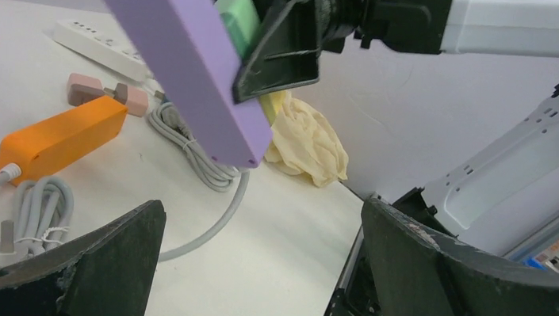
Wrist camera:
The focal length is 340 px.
Q1. The surface at (x=341, y=45) vs the surface at (x=296, y=154): is the first one farther from the camera?
A1. No.

Q2. Could you estimate how far the surface at (x=132, y=96) is from the camera? Tell me briefly.
A2. The surface at (x=132, y=96) has a depth from the camera of 498 mm.

Q3. How far does the surface at (x=150, y=226) lie from the point of view of this shot? Tell me briefly.
A3. The depth of the surface at (x=150, y=226) is 127 mm.

